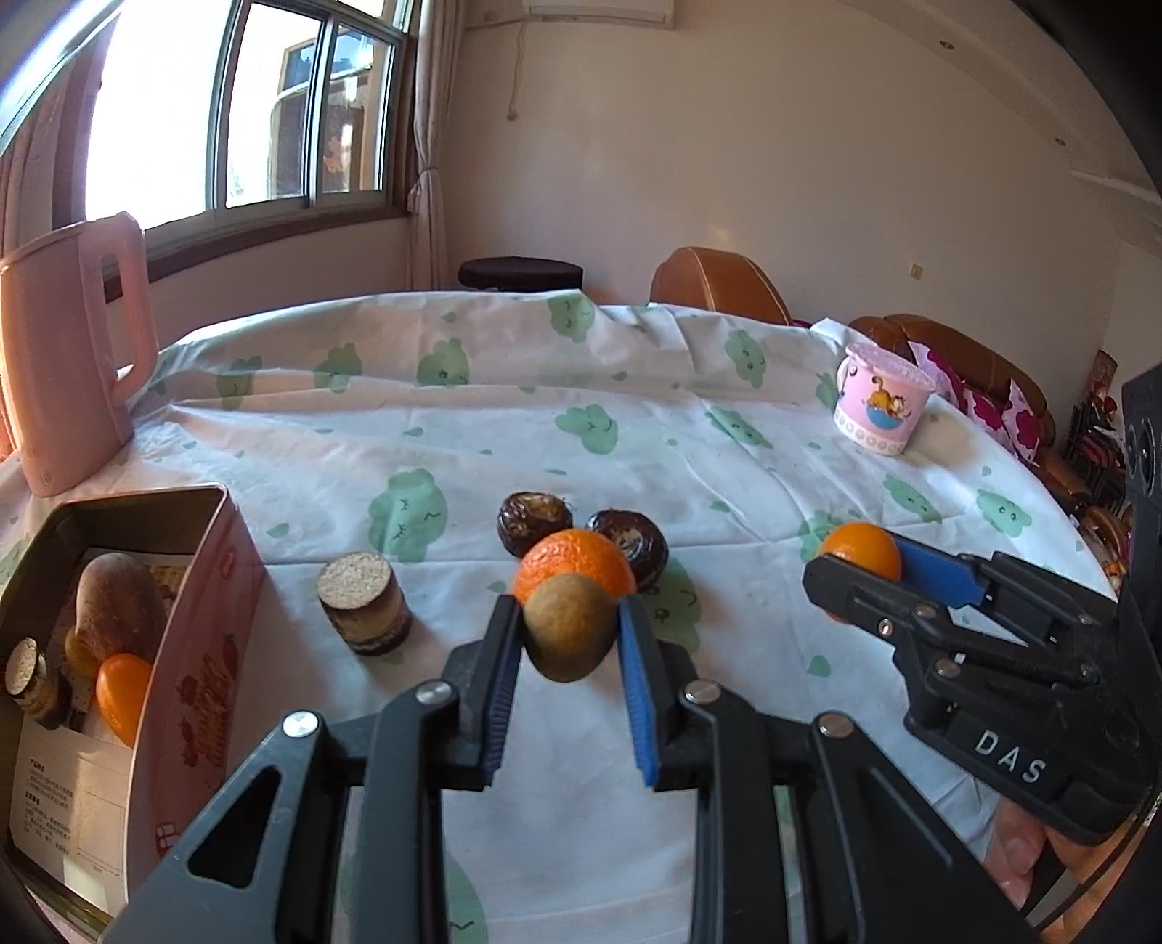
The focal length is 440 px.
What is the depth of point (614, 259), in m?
2.17
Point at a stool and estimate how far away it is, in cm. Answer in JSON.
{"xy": [506, 273], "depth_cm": 179.1}
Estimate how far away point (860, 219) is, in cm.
175.1
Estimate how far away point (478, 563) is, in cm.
20.0
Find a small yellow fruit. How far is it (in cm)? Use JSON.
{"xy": [571, 614], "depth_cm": 10.7}
